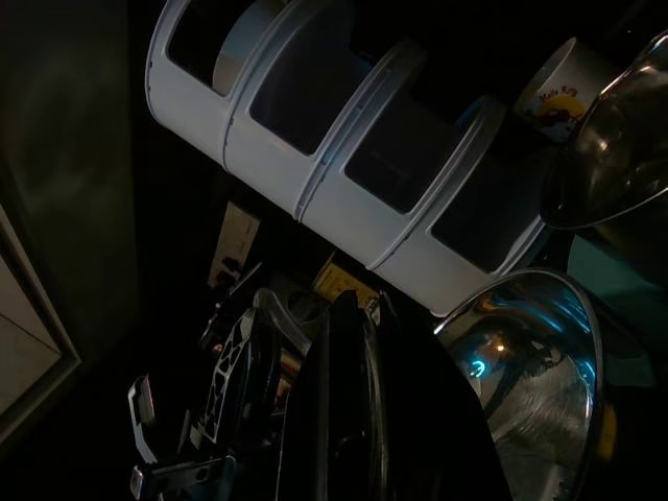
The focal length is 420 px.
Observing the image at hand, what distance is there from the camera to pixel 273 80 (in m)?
0.43

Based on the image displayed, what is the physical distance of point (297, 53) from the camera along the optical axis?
0.44 m

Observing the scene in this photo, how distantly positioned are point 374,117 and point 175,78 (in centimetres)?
21.2

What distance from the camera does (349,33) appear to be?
481 mm

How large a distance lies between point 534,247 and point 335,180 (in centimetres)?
19.9

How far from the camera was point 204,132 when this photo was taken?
17.50 inches

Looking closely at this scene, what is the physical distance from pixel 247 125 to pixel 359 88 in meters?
0.12

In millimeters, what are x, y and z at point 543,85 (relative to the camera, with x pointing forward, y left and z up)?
(427, -211, 158)

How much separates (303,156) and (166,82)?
171mm

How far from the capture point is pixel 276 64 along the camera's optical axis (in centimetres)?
42.8

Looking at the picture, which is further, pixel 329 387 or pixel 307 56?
pixel 307 56

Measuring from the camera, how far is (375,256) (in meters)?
0.43

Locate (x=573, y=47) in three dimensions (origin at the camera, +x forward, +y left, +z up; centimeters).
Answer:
(42.5, -24.0, 19.5)

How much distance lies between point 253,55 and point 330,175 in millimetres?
142

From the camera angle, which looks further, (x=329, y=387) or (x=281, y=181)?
(x=281, y=181)

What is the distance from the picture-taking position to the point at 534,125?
459 millimetres

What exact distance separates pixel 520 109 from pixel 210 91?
1.076ft

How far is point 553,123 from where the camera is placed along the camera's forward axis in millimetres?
442

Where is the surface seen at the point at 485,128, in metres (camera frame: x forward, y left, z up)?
(0.432, -0.154, 0.115)

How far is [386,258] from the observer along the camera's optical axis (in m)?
0.43

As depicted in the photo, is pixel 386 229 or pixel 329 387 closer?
pixel 329 387
